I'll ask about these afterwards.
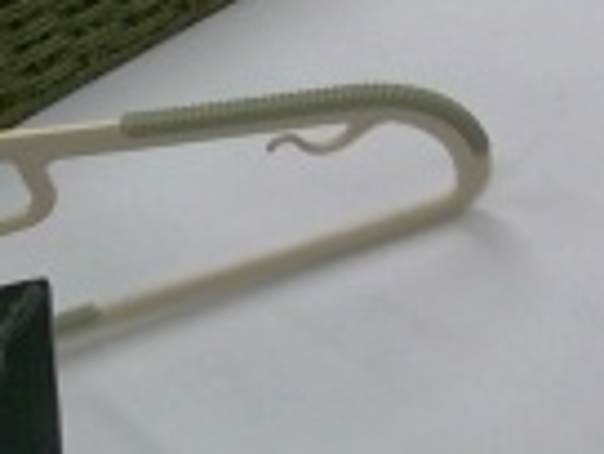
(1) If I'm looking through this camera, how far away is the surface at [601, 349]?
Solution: 277 mm
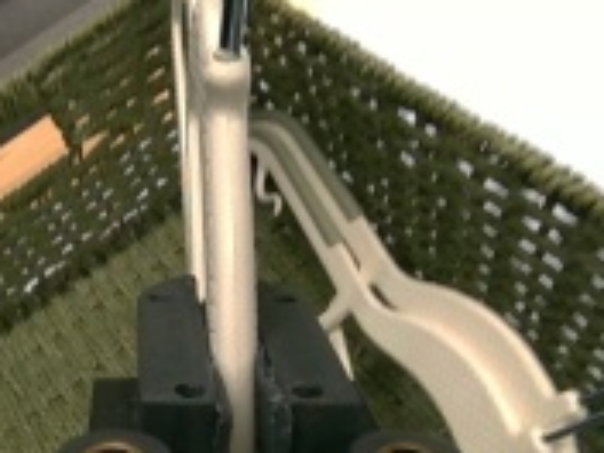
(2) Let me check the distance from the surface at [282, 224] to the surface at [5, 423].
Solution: 165 mm
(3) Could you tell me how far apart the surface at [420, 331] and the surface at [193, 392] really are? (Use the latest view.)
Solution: 159 mm
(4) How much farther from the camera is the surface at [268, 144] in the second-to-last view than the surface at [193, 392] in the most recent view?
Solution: 299 mm
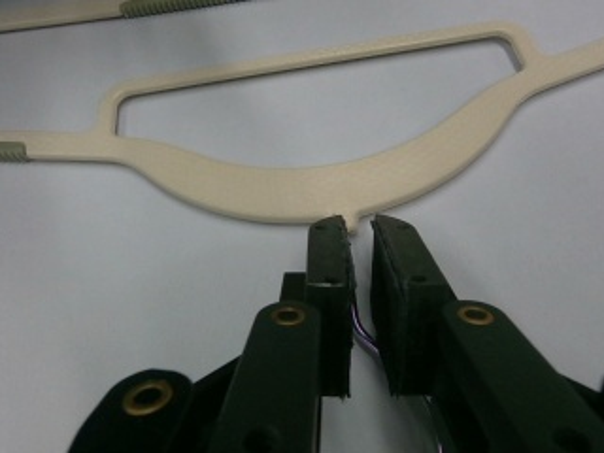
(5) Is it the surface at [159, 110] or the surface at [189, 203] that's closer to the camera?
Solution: the surface at [189, 203]
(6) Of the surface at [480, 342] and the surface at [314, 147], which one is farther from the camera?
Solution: the surface at [314, 147]
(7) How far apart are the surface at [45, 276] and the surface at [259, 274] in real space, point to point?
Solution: 71 mm
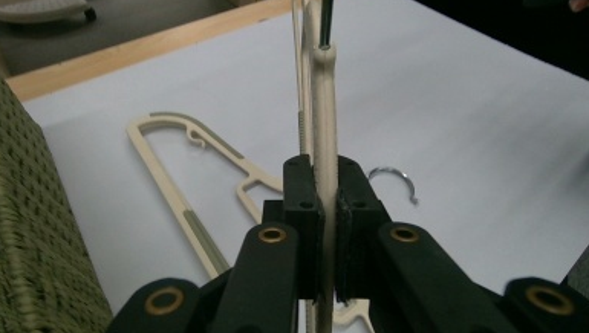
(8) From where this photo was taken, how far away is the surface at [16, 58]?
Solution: 1408 mm
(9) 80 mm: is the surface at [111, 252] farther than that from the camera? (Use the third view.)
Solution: yes
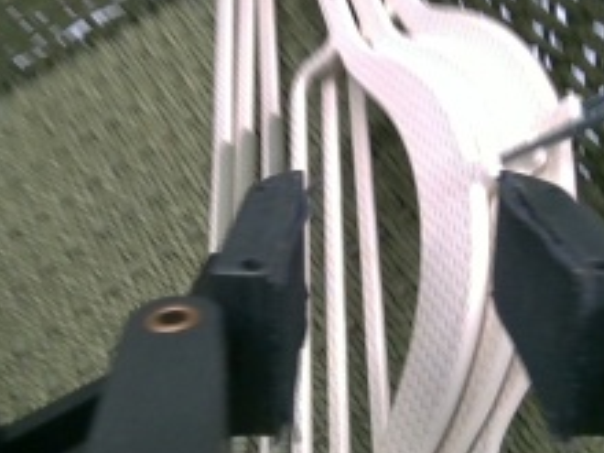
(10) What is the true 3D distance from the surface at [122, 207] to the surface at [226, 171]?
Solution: 47 mm
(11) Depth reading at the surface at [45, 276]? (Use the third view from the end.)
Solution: 126 mm
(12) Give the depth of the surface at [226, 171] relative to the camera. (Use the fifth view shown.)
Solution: 256 mm
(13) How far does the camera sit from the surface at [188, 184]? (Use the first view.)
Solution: 368 mm
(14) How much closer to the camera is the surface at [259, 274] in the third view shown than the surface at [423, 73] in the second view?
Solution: 341 mm
